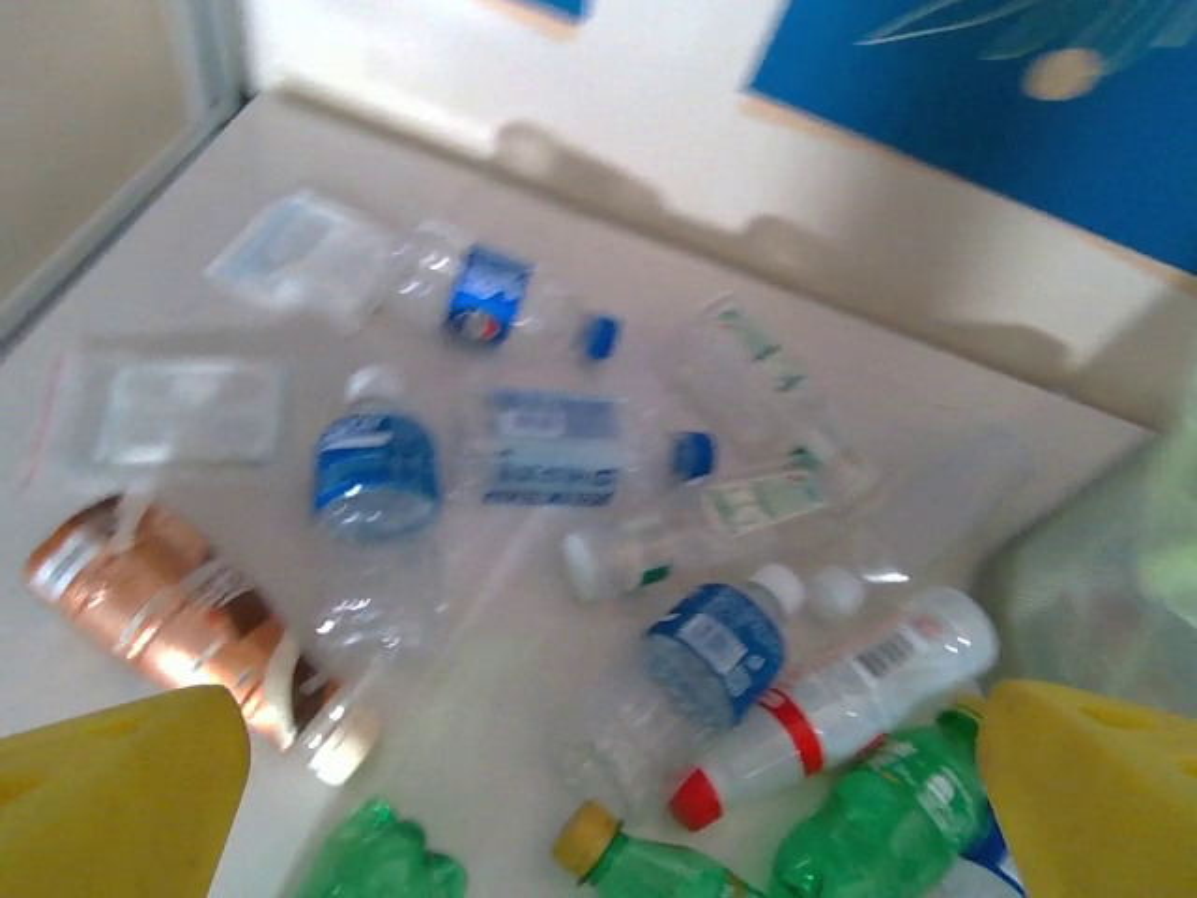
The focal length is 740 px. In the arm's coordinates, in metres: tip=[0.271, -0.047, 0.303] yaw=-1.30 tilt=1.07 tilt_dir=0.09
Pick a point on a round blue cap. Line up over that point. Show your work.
Round blue cap: pixel (696, 449)
Going straight down, the gripper lands at: (421, 866)
Error right in the picture ≈ 0.139 m
Error up in the picture ≈ 0.226 m
Picture right, in the arm's axes = (cos(yaw), sin(yaw)) = (cos(-1.30), sin(-1.30)) = (0.267, -0.964)
Picture up, in the arm's axes = (-sin(yaw), cos(yaw)) = (0.964, 0.267)
Move = error right · picture right + error up · picture up = 0.139 · (0.267, -0.964) + 0.226 · (0.964, 0.267) = (0.255, -0.074) m
Target = tip + move = (0.271, -0.047) + (0.255, -0.074) = (0.526, -0.121) m
Distance to move = √(0.255² + (-0.074)²) = 0.266 m
Lined up to begin with (within 0.02 m)? 0.266 ≥ 0.02, so no
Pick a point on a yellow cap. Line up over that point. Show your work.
Yellow cap: pixel (584, 840)
Going straight down, the gripper lands at: (421, 866)
Error right in the picture ≈ 0.069 m
Error up in the picture ≈ 0.012 m
Picture right, in the arm's axes = (cos(yaw), sin(yaw)) = (cos(-1.30), sin(-1.30)) = (0.267, -0.964)
Picture up, in the arm's axes = (-sin(yaw), cos(yaw)) = (0.964, 0.267)
Move = error right · picture right + error up · picture up = 0.069 · (0.267, -0.964) + 0.012 · (0.964, 0.267) = (0.030, -0.063) m
Target = tip + move = (0.271, -0.047) + (0.030, -0.063) = (0.301, -0.110) m
Distance to move = √(0.030² + (-0.063)²) = 0.070 m
Lined up to begin with (within 0.02 m)? 0.070 ≥ 0.02, so no
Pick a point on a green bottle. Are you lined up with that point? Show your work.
Green bottle: pixel (904, 812)
Going straight down, the gripper lands at: (421, 866)
Error right in the picture ≈ 0.222 m
Error up in the picture ≈ 0.025 m
Picture right, in the arm's axes = (cos(yaw), sin(yaw)) = (cos(-1.30), sin(-1.30)) = (0.267, -0.964)
Picture up, in the arm's axes = (-sin(yaw), cos(yaw)) = (0.964, 0.267)
Move = error right · picture right + error up · picture up = 0.222 · (0.267, -0.964) + 0.025 · (0.964, 0.267) = (0.083, -0.207) m
Target = tip + move = (0.271, -0.047) + (0.083, -0.207) = (0.354, -0.254) m
Distance to move = √(0.083² + (-0.207)²) = 0.223 m
Lined up (within 0.02 m)? 0.223 ≥ 0.02, so no
